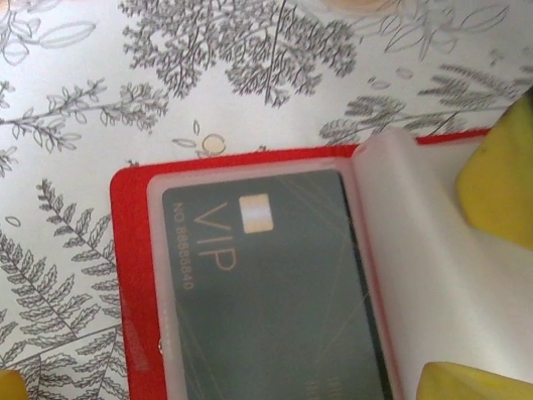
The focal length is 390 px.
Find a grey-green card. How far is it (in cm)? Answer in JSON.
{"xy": [289, 393], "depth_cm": 10.5}
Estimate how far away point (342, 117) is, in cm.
13.2
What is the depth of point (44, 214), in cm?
12.3
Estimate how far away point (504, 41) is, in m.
0.139
